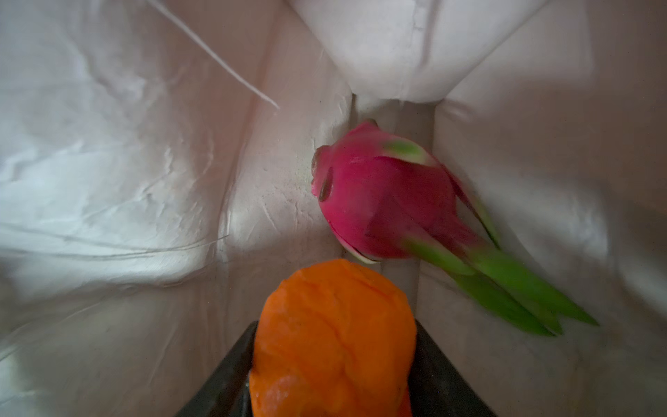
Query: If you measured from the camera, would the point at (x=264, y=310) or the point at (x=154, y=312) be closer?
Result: The point at (x=264, y=310).
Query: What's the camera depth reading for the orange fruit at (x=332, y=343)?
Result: 0.070 metres.
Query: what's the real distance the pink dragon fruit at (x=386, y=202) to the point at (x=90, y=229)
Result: 0.127 metres.
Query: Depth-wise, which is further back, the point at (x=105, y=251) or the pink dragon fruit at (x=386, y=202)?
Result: The pink dragon fruit at (x=386, y=202).
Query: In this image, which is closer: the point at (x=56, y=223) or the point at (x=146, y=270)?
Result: The point at (x=56, y=223).
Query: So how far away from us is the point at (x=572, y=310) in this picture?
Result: 0.136 metres.
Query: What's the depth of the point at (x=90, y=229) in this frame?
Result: 0.078 metres.
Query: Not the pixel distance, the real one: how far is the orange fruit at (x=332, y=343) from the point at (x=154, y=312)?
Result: 0.125 metres.
